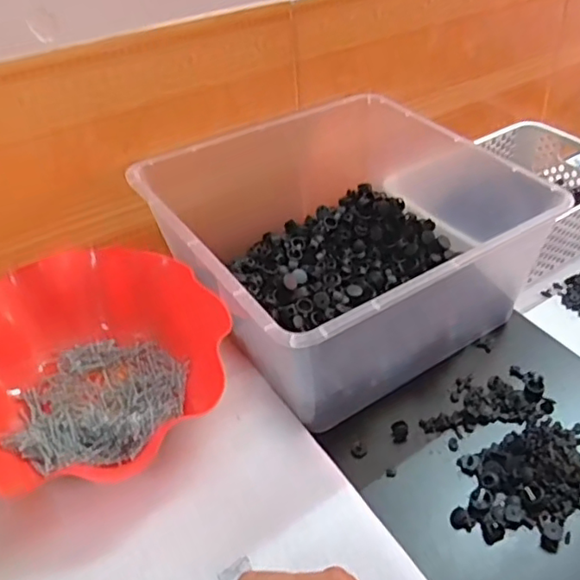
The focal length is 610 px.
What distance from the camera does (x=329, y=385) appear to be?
46.7cm

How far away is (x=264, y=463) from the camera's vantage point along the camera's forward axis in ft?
1.574

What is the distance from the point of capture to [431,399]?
0.534 m

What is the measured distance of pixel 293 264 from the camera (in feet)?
2.105

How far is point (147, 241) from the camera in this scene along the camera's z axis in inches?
25.18

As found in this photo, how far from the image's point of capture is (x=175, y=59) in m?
0.580

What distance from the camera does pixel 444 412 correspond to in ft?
1.683

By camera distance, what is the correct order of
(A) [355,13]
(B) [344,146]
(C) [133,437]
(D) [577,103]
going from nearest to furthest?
(C) [133,437]
(A) [355,13]
(B) [344,146]
(D) [577,103]

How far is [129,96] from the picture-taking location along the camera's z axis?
58.2 cm

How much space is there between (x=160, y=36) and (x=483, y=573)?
1.694 ft

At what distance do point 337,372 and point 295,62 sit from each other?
0.350 meters

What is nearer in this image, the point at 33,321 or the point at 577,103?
the point at 33,321

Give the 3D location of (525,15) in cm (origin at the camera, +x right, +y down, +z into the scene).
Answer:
(36.5, -42.6, 91.0)

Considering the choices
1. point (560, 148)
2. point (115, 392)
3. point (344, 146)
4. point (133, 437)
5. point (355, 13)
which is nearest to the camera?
point (133, 437)

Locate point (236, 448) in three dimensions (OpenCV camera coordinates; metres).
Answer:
(-0.042, 0.127, 0.493)

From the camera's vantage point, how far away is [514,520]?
0.429 m

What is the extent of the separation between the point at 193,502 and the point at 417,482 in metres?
0.171

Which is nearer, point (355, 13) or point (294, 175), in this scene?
point (355, 13)

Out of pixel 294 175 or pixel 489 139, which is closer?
pixel 294 175

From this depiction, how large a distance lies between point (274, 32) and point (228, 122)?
0.099m

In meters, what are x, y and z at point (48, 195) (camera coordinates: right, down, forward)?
(-0.220, -0.087, 0.590)

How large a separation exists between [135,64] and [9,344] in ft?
0.891

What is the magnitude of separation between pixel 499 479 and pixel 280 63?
45.1 centimetres
